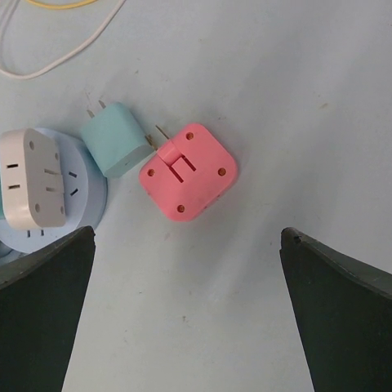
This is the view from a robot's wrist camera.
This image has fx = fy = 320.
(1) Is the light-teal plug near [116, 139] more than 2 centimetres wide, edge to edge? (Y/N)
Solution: Y
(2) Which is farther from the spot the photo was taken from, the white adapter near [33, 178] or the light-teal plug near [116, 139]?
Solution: the light-teal plug
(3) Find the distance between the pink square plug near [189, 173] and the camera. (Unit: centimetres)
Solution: 23.2 centimetres
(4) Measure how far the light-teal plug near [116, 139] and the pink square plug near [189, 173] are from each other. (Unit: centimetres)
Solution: 6.0 centimetres
